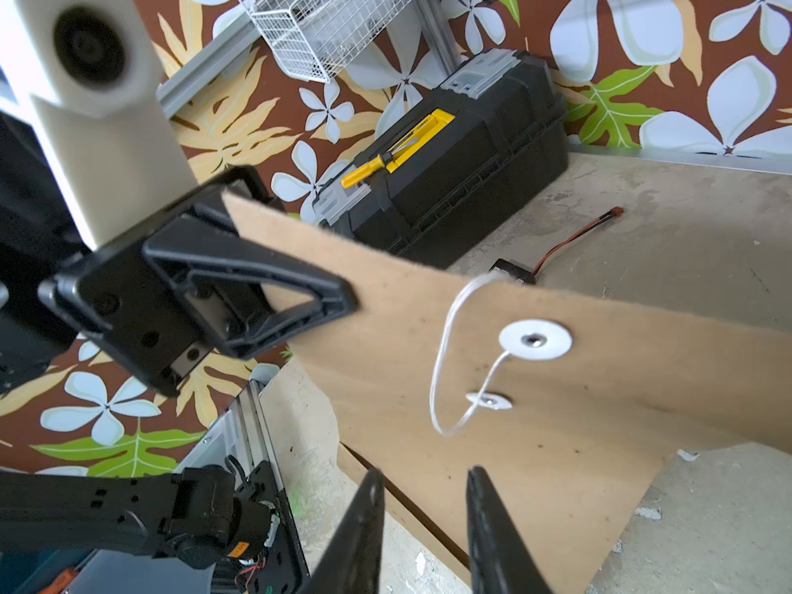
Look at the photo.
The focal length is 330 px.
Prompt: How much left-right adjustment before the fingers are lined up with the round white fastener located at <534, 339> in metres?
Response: Right 0.038 meters

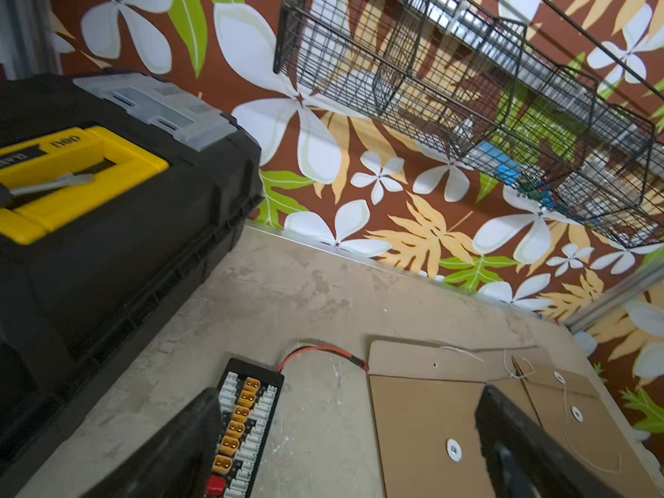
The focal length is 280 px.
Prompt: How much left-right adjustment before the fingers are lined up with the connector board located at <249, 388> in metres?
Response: Left 0.114 meters

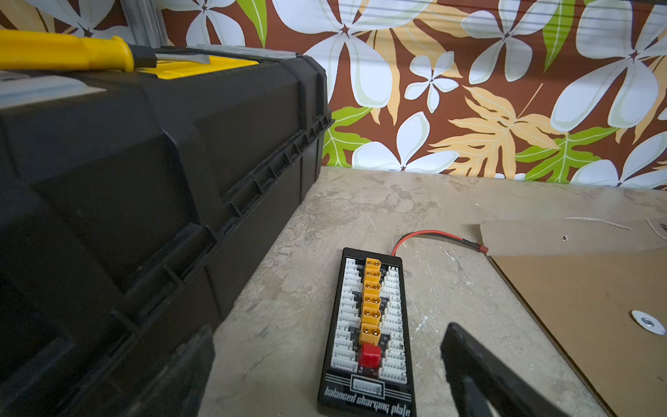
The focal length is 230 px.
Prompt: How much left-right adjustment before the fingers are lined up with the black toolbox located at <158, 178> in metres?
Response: Left 0.085 meters

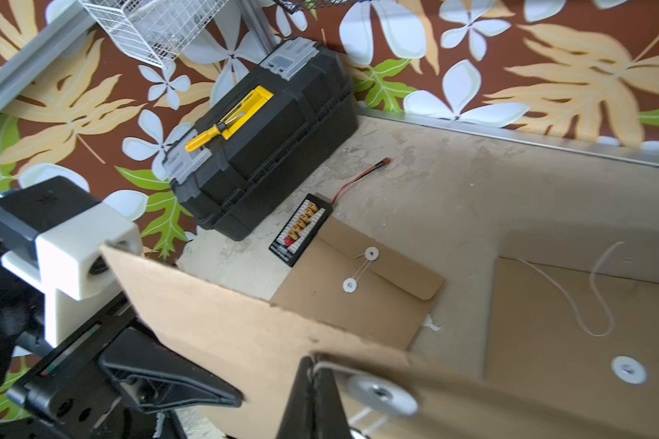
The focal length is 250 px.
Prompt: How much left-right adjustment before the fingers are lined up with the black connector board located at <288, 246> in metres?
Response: Left 0.048 meters

